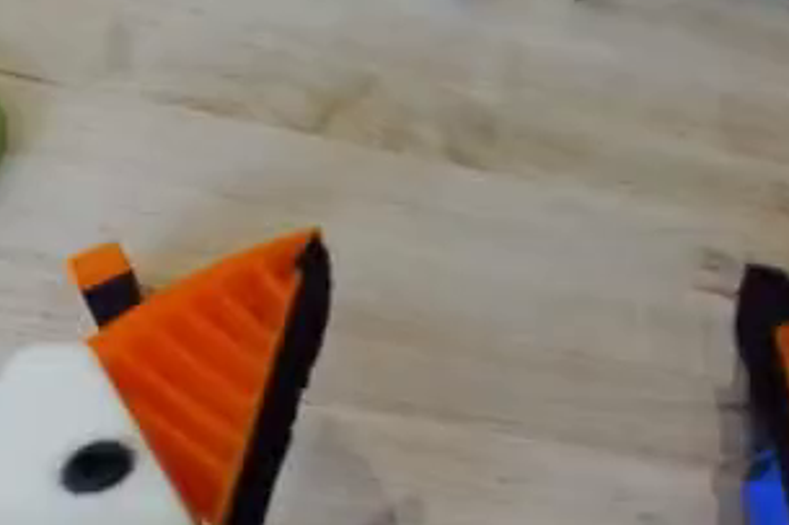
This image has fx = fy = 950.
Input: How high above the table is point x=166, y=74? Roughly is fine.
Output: 0 centimetres
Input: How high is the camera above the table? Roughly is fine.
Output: 42 centimetres
